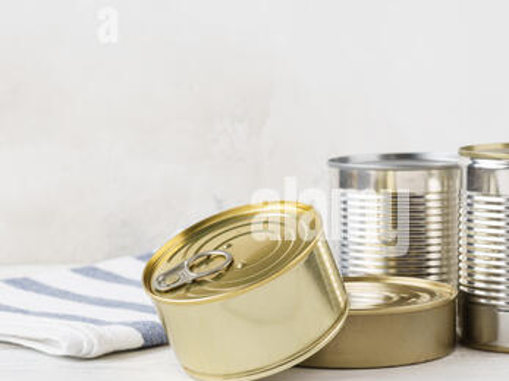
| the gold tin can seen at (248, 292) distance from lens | 68 cm. |
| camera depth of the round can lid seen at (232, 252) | 72 cm. |
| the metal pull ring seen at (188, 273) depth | 71 cm. |
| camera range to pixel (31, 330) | 77 cm. |
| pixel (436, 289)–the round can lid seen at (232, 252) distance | 11 cm. |
